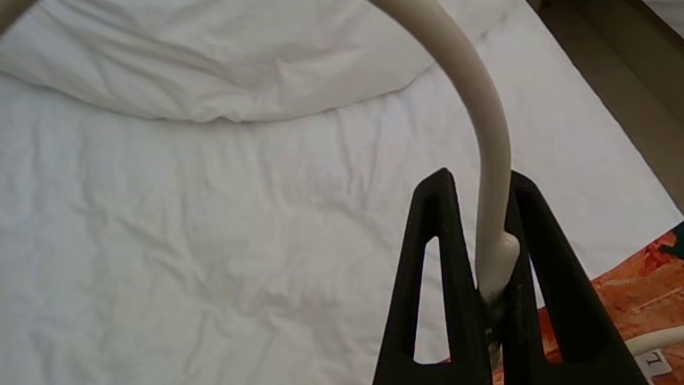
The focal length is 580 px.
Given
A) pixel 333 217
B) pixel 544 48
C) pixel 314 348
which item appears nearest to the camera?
pixel 314 348

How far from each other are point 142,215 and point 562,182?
0.617 m

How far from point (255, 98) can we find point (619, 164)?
58.6 centimetres

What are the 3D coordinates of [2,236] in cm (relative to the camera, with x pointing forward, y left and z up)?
(84.2, 45.2, -6.1)

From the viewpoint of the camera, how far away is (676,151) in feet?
5.450

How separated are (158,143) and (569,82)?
0.705 metres

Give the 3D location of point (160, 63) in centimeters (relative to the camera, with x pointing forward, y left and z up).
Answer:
(91.6, 26.6, 19.1)

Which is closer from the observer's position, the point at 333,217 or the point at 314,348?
the point at 314,348

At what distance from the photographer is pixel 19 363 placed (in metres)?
0.725

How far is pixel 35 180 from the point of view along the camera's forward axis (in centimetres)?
90.5

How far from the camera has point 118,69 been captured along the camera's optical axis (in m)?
0.940

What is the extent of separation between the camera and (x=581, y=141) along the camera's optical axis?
2.995 ft

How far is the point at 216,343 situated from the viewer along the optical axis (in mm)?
727

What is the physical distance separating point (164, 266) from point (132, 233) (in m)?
0.075

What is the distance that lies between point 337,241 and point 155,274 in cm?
24.2

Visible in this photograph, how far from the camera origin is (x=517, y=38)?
3.533ft

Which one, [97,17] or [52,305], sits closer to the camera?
[52,305]

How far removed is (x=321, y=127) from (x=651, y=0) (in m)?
1.202

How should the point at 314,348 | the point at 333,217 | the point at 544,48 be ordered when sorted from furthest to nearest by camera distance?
1. the point at 544,48
2. the point at 333,217
3. the point at 314,348

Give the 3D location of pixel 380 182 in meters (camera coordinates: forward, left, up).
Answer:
(0.873, -0.060, 0.014)

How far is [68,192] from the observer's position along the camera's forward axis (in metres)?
0.889

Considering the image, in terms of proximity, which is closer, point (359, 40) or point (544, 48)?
point (359, 40)

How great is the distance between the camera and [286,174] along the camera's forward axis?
89.8cm
